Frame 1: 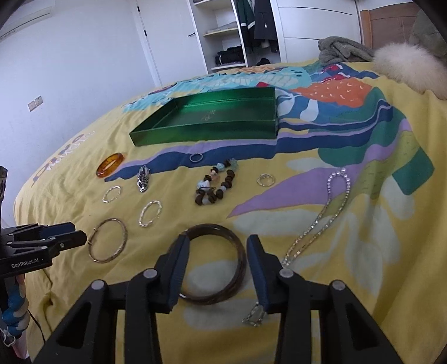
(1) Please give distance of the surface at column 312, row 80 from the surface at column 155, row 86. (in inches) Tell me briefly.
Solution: roughly 100.6 inches
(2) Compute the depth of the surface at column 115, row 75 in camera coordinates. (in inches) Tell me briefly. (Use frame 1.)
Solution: 66.9 inches.
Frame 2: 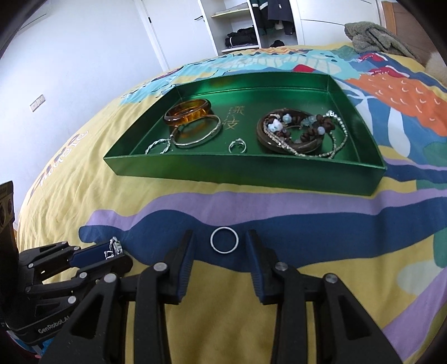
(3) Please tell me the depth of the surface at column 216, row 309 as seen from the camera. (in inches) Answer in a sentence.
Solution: The depth is 3.5 inches.
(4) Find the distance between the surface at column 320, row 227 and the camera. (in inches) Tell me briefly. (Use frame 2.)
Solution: About 4.0 inches.
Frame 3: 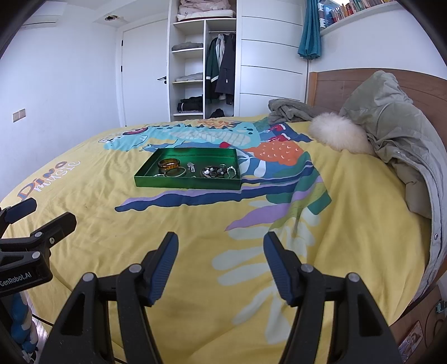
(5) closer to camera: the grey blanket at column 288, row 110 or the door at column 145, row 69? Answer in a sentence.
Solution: That's the grey blanket.
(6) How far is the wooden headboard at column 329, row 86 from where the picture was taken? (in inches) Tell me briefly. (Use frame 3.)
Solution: Approximately 34.9 inches.
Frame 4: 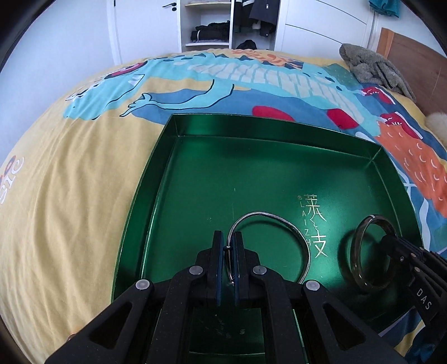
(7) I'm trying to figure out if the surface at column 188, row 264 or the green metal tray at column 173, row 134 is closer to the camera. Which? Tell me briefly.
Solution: the surface at column 188, row 264
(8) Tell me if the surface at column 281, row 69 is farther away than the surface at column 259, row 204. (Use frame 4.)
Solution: yes
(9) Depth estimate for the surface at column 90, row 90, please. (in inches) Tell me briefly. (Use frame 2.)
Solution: Maybe 47.2 inches.
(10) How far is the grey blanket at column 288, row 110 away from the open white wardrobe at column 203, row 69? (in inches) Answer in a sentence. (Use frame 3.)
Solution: The distance is about 45.6 inches.
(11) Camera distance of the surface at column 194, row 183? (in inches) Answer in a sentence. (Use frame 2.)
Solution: Its depth is about 6.2 inches.
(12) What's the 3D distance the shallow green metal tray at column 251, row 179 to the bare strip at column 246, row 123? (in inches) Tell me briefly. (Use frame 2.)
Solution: ~3.9 inches
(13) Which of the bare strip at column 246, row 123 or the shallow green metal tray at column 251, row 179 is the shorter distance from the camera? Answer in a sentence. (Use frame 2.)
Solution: I'd say the shallow green metal tray.
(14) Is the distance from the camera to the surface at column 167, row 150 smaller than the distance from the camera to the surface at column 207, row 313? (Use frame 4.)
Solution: no
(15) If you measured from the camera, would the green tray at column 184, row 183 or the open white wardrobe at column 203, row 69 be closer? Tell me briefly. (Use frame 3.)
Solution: Looks like the green tray.
